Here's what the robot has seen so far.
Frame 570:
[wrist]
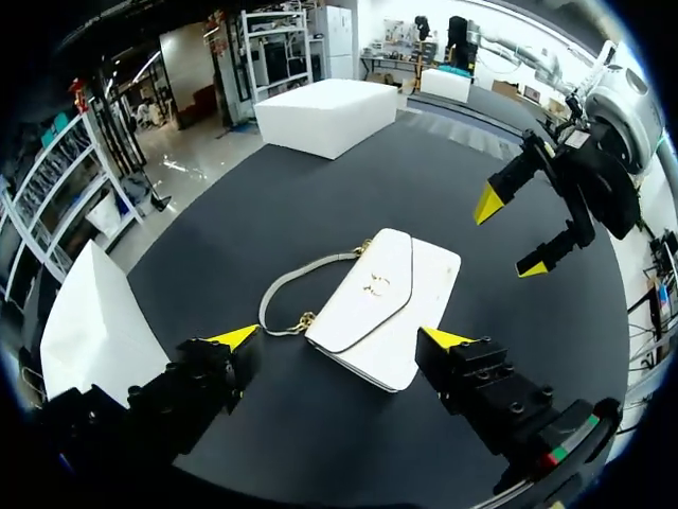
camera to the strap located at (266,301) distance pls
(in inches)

I'd estimate 12.9 inches.

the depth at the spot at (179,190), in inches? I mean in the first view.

Around 84.7 inches.

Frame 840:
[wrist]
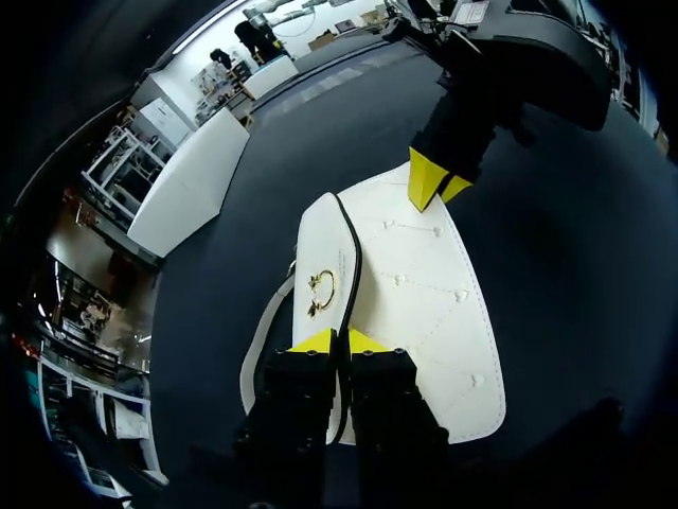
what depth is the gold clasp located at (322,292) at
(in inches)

Roughly 5.9 inches from the viewpoint.

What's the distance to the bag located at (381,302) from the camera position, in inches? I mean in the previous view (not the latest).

10.1 inches, roughly.

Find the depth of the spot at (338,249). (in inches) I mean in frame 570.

Somewhere near 15.0 inches.

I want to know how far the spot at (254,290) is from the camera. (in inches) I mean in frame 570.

I'd say 13.5 inches.

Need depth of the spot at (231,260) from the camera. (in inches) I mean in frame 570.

Looks like 15.0 inches.

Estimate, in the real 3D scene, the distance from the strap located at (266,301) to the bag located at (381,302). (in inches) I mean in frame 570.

I'd say 7.0 inches.

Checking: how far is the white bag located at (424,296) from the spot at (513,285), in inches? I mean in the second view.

The distance is about 4.0 inches.

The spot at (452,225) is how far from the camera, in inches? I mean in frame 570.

15.9 inches or so.

